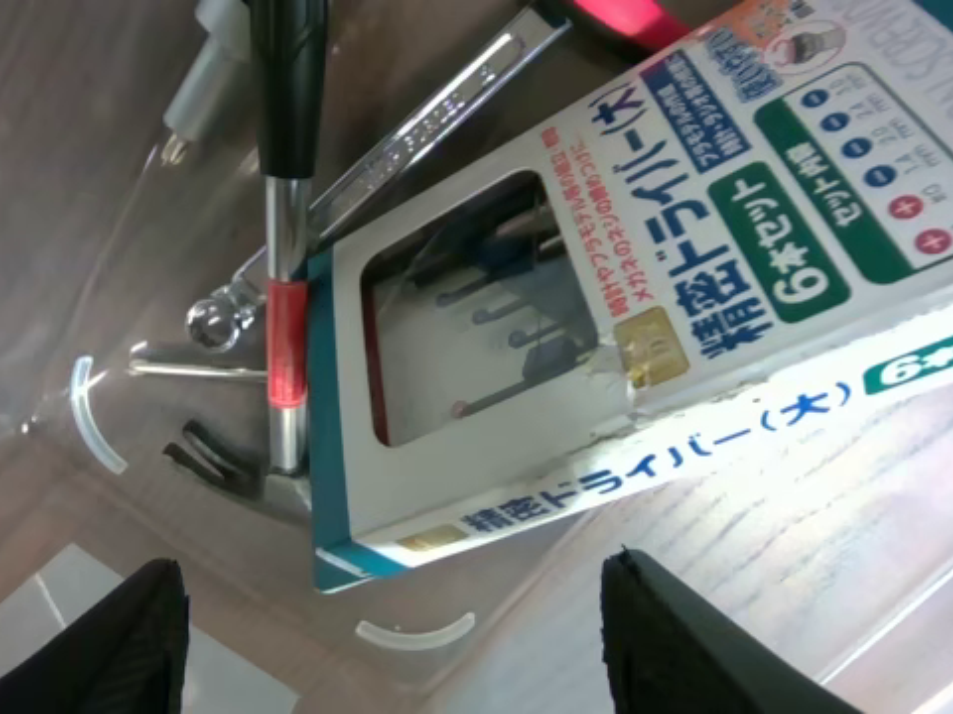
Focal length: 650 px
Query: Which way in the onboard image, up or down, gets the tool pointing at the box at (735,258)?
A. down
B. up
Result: B
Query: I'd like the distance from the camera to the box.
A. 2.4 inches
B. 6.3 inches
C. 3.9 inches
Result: C
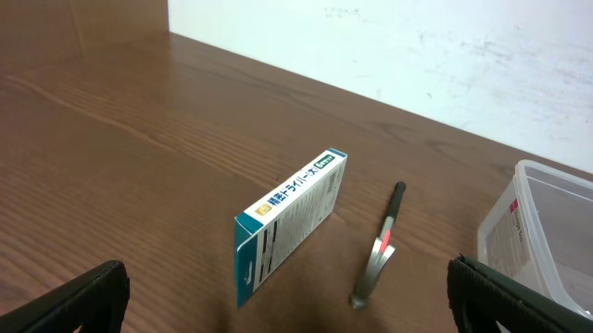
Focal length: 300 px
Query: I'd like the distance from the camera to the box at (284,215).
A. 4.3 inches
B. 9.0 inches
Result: B
